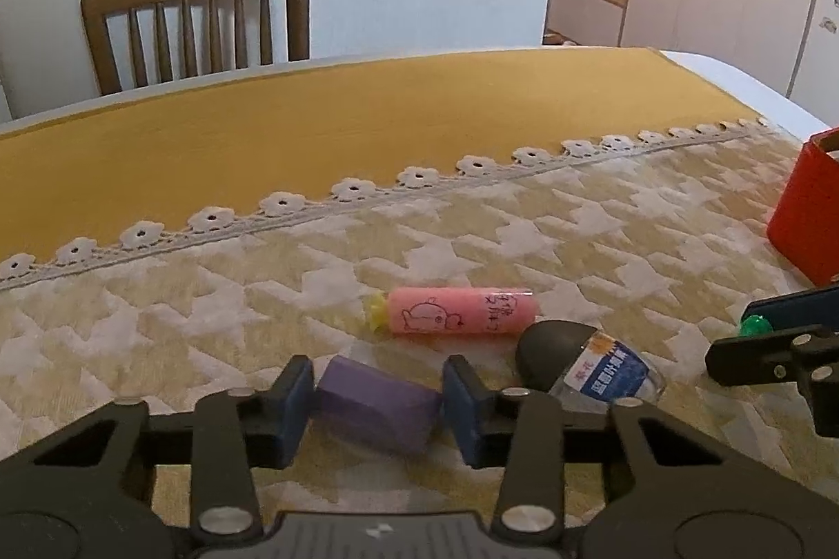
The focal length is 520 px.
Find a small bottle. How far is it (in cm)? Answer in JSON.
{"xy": [435, 309], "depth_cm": 17.8}
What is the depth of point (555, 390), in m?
0.153
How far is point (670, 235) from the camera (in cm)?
23.5
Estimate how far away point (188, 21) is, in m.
0.877
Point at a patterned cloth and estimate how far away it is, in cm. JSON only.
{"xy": [653, 250], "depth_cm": 22.6}
